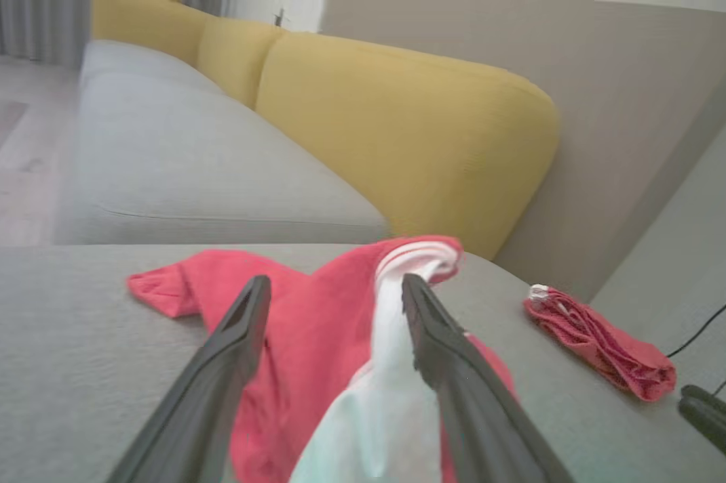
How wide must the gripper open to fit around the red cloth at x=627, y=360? 47 millimetres.
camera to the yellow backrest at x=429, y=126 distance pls 681 millimetres.
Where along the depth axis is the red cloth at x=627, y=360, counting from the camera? 319 millimetres.
